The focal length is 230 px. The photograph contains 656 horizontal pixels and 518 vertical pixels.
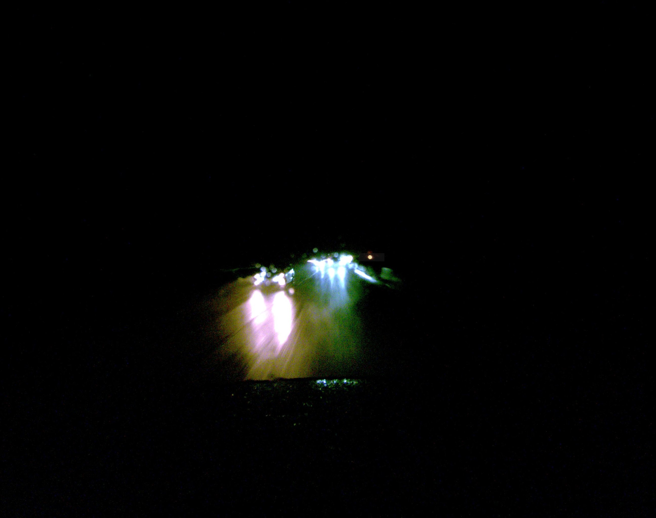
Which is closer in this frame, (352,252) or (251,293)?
(352,252)

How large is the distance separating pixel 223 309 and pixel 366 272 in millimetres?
14669

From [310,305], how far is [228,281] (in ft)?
41.7

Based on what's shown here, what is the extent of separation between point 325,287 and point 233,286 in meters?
6.38

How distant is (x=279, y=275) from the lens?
12555 millimetres

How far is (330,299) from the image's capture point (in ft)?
30.4

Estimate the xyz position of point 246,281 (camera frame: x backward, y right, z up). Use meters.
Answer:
(-19.01, -6.79, -1.60)

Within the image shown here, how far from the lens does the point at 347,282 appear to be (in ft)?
51.4

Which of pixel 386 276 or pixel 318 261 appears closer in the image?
pixel 386 276

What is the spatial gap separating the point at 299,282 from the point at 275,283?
429cm

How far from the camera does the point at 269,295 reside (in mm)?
11733

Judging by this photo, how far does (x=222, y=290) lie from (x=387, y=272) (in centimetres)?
973

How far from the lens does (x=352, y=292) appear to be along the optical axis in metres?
11.3

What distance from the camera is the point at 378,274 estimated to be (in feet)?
50.0

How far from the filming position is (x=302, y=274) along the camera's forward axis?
24.9 m

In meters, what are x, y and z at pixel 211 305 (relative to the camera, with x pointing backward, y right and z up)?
(-8.97, -4.60, -1.71)

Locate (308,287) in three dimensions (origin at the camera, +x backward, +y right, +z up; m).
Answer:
(-13.54, -1.20, -1.52)

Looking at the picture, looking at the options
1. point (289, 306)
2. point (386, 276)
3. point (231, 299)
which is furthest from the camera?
point (386, 276)

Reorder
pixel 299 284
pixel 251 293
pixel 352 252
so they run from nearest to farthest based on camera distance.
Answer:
pixel 352 252
pixel 251 293
pixel 299 284

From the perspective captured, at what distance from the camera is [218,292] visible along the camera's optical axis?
1284 cm

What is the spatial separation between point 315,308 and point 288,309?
886mm

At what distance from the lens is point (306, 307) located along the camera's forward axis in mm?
8059

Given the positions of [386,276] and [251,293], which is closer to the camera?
[251,293]
